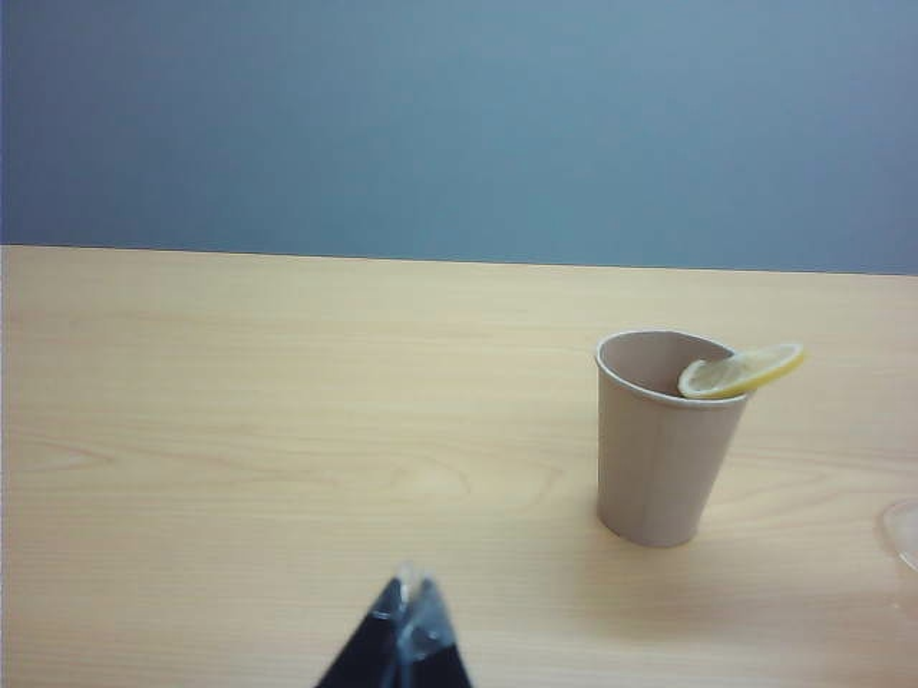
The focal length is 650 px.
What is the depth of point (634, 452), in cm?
30.9
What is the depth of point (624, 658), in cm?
27.6
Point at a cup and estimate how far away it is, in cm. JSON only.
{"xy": [664, 440], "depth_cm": 29.7}
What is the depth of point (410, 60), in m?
0.65
